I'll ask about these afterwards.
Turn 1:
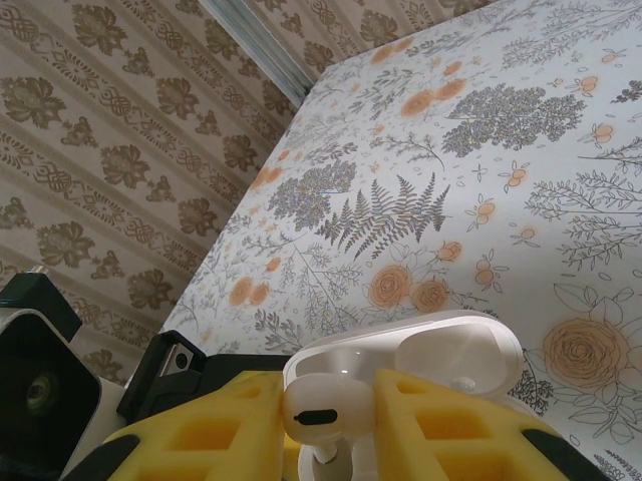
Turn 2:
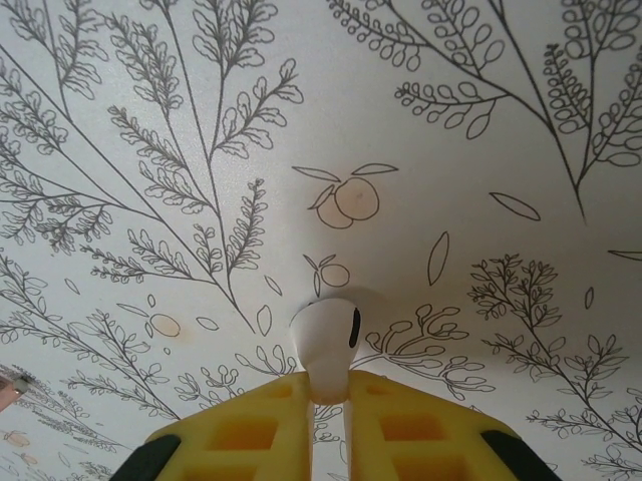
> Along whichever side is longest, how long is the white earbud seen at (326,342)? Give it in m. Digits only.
0.023
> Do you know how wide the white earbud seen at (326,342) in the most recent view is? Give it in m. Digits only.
0.014
